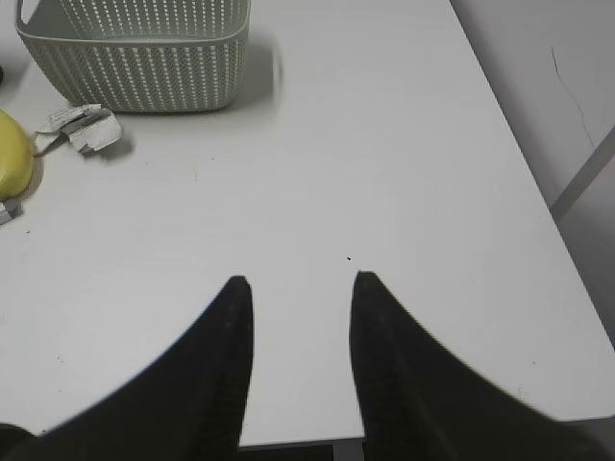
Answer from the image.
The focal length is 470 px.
### Identify the one closer to the camera: the spot at pixel (x=599, y=420) or the spot at pixel (x=487, y=218).
spot at pixel (x=599, y=420)

### Estimate the distance that separates the spot at pixel (x=109, y=318) and the spot at pixel (x=599, y=420). Use mm. Just the number.
361

### What distance separates the spot at pixel (x=83, y=216) from the camera in mm? Just the number.
408

### Along the viewing direction, how far away is the spot at pixel (x=313, y=373) in mm? Just the number.
341

### Determine the distance from the spot at pixel (x=487, y=218) to the spot at pixel (x=255, y=422). Use mm. Just the number.
264

### Find the depth of the spot at pixel (x=109, y=318). Use mm. Just the number.
357

